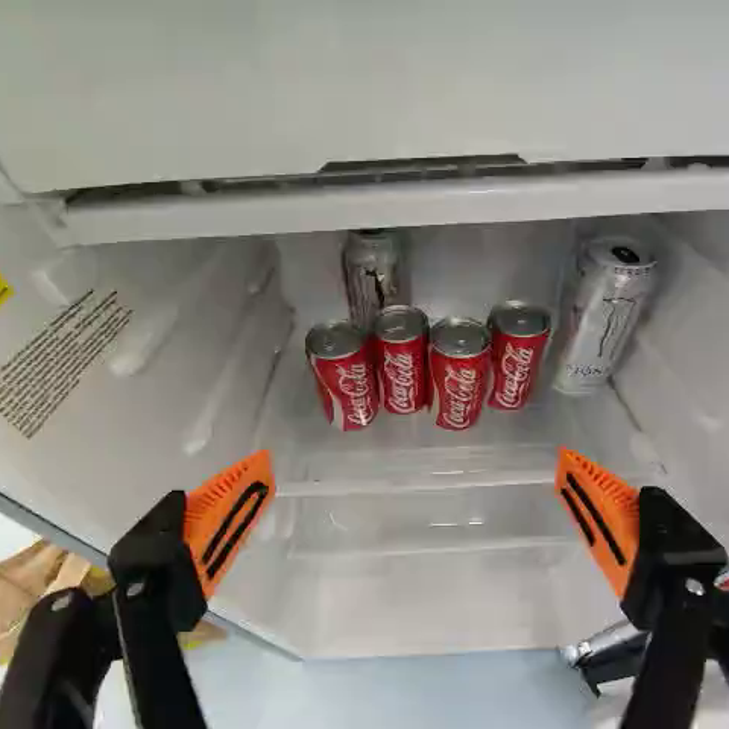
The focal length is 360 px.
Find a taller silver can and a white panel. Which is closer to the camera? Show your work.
Taller silver can: at (603, 315), depth ≈ 31.0 cm
White panel: at (412, 82), depth ≈ 12.4 cm
Compare the depths: 12.4 < 31.0
Closer to the camera: white panel
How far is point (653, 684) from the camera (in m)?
0.081
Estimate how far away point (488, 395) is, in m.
0.377
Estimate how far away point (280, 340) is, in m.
0.451
